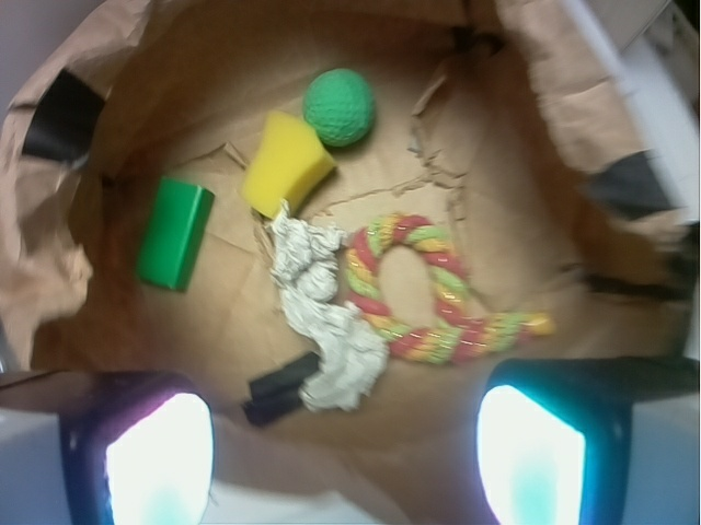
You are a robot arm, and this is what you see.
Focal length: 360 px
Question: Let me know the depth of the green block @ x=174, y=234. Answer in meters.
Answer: About 0.209m.

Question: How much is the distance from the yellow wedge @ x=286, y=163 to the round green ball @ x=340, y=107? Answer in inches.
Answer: The distance is about 1.6in.

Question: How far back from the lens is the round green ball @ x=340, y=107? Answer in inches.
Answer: Around 7.4in.

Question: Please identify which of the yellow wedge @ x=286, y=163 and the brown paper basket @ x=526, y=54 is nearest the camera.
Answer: The brown paper basket, it seems.

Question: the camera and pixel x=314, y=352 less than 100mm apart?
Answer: nope

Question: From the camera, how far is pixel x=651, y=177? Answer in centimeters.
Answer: Depth: 10.2cm.

